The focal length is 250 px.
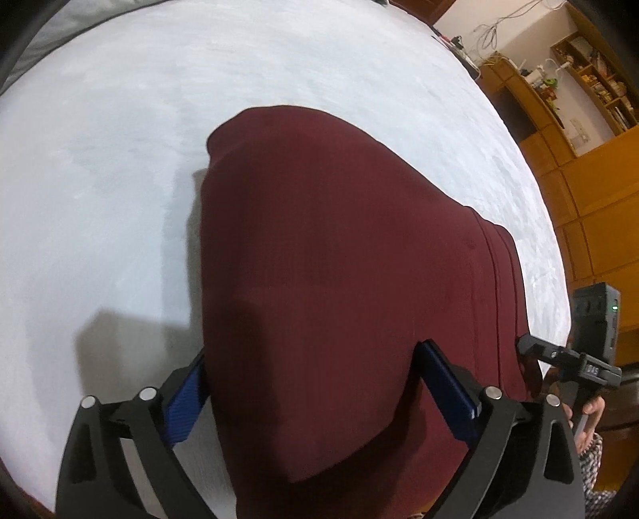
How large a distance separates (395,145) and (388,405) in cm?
26.4

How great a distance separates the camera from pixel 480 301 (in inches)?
6.71

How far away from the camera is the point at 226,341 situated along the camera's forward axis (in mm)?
93

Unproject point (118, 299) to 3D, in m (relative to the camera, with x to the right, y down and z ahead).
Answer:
(-0.118, 0.016, 0.108)

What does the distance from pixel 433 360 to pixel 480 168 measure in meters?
0.393

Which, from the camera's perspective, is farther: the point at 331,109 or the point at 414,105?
the point at 414,105

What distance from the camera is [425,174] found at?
257 millimetres

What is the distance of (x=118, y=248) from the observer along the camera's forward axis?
0.114m

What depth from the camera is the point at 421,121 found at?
0.988ft

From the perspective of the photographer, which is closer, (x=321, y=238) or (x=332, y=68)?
(x=321, y=238)

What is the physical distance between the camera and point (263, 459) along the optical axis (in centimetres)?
8.1

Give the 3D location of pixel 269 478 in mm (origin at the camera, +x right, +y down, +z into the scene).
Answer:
(-22, 92, 80)

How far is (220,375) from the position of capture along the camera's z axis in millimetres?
93

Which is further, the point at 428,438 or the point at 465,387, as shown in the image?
the point at 428,438

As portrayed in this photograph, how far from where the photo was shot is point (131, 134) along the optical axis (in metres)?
0.129

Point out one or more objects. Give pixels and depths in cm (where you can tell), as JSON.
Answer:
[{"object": "pale bed sheet", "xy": [120, 160]}, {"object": "dark red pants", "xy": [340, 240], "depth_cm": 11.0}]

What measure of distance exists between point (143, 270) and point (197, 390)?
0.080m
